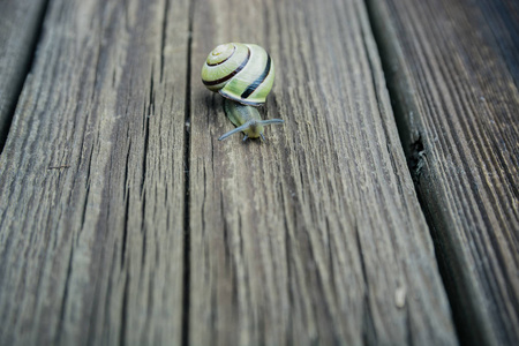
Width of the yellow green shell located at [239, 73] please. Answer in centimetres. Roughly is fine.
2 centimeters.
Looking at this photo, what's the depth of the yellow green shell located at [239, 73]? Answer in centimetres. Roughly is fine.
18 centimeters.
